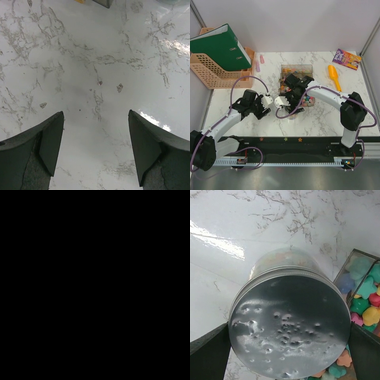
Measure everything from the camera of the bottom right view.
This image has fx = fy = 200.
Planning a pinch grasp on the dented silver lid seen at column 290, row 324: how wide is it? [inches]

3.1

